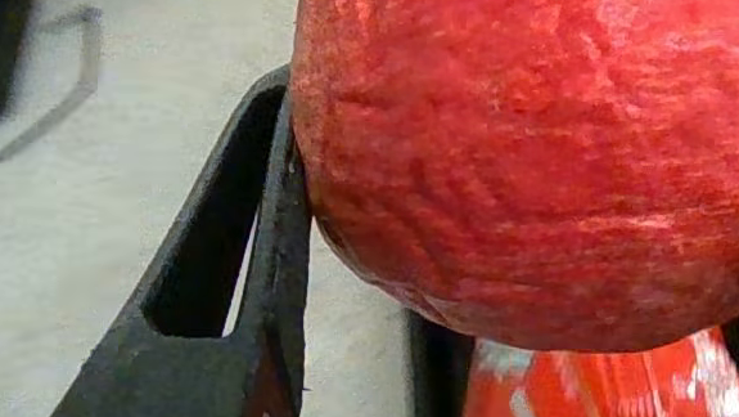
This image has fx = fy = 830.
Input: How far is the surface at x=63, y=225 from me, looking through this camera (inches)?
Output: about 15.0 inches
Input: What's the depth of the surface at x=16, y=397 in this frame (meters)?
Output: about 0.340 meters
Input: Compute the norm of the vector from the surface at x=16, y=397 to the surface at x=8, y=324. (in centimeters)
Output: about 3.5 centimeters
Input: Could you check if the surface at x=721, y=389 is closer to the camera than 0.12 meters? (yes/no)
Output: no
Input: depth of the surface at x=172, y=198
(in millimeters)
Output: about 367 millimeters
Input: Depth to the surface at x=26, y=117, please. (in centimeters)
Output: about 43.5 centimeters
